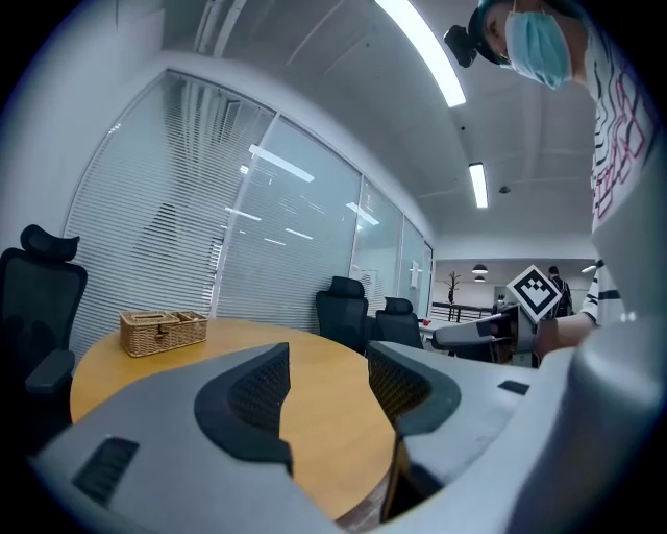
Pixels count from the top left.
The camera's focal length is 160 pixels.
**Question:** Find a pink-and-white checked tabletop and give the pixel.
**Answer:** I can't tell, because I don't see any pink-and-white checked tabletop.

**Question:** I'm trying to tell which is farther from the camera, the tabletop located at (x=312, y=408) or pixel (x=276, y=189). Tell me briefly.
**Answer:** Pixel (x=276, y=189) lies farther out.

